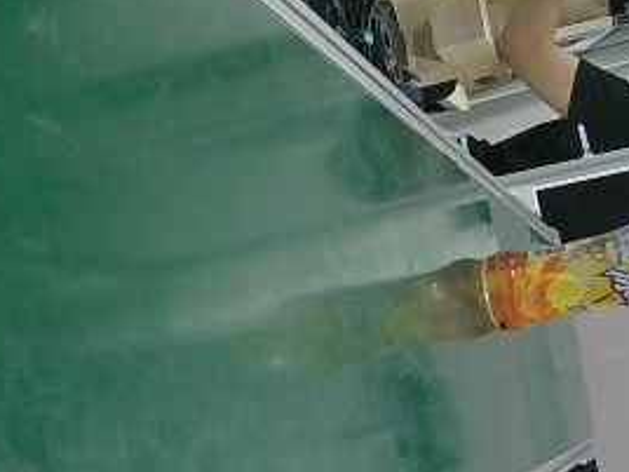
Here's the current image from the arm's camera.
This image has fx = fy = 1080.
What is the depth value of the spot at pixel [315, 174]?
Answer:
50.9 cm
How far away does the spot at pixel [125, 463] sit from the point where this was shot?
Answer:
29.9 cm
What's the z-distance of the spot at pixel [19, 135] from the camera?
Answer:
28.6 cm
Can you estimate how far the spot at pixel [22, 365] is from the spot at pixel [125, 463]?
Answer:
4.8 cm
Is the spot at pixel [604, 367] set back farther from the camera than the spot at pixel [404, 294]? Answer yes or no.
Answer:
Yes
How far is it from the spot at pixel [404, 294] over to the spot at pixel [315, 174]?
Answer:
13.5 cm
Between the spot at pixel [285, 266] and the spot at pixel [22, 365], which is further from where the shot was taken?
Answer:
The spot at pixel [285, 266]
